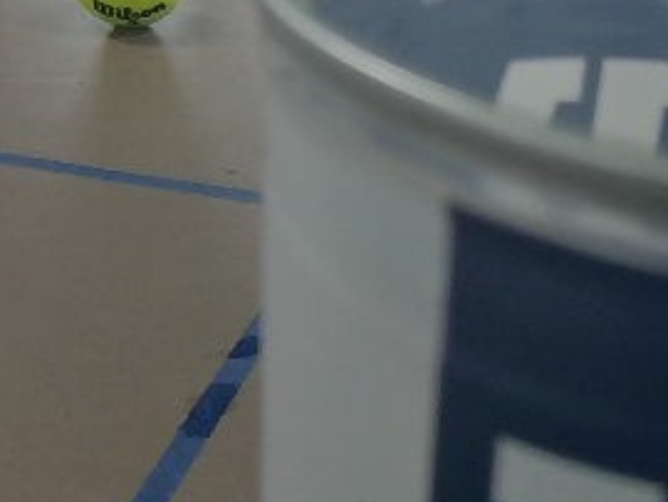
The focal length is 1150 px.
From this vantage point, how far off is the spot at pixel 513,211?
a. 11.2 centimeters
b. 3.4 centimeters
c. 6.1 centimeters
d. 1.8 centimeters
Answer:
a
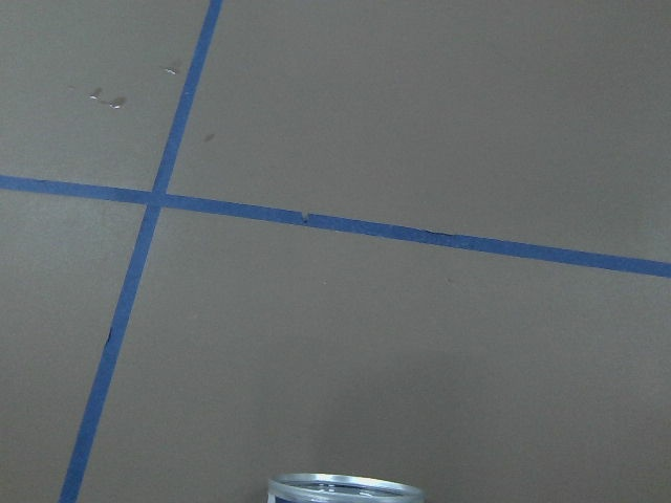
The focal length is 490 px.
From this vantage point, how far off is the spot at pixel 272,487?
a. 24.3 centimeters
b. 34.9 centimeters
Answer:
a
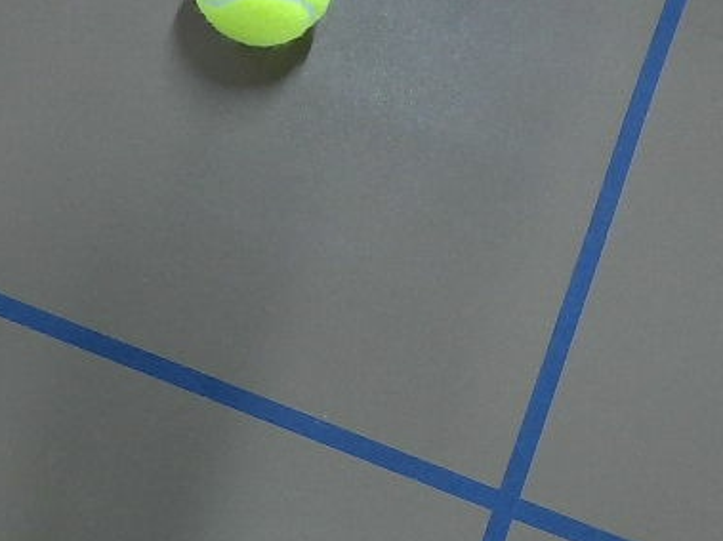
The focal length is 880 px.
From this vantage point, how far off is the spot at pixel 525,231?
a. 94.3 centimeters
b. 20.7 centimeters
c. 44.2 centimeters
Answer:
c
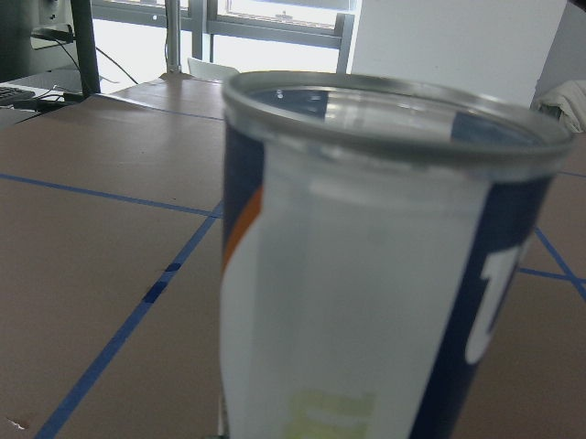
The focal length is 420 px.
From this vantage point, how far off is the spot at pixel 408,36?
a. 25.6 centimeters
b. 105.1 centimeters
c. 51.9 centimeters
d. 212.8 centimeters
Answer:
d
